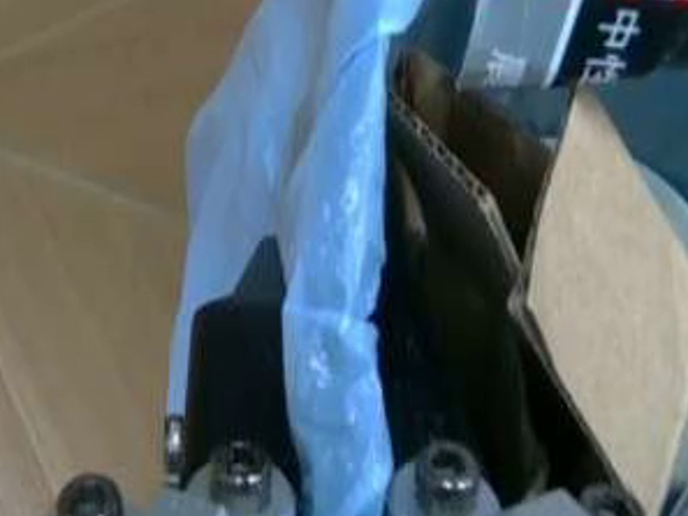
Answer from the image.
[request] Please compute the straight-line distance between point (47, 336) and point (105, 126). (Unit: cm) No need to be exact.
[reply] 10cm.
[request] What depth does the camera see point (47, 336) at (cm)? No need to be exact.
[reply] 34cm.
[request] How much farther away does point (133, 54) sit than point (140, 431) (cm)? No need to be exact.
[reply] 7cm.
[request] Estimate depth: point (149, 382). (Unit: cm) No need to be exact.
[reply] 36cm.
